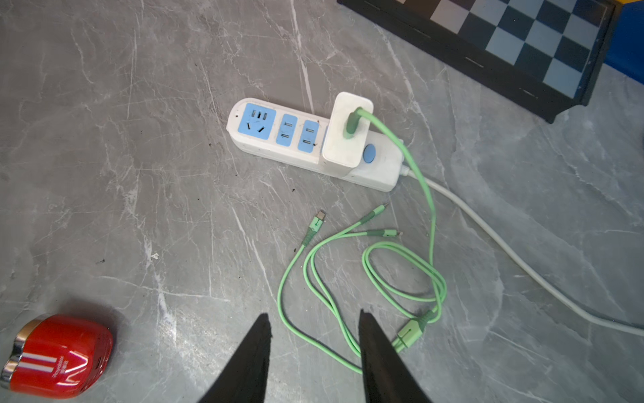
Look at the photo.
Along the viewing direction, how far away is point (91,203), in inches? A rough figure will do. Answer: 10 inches
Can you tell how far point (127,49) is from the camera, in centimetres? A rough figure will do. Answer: 29 centimetres
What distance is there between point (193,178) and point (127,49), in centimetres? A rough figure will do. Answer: 19 centimetres
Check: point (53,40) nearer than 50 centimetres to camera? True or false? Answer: true
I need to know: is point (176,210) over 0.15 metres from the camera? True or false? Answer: true
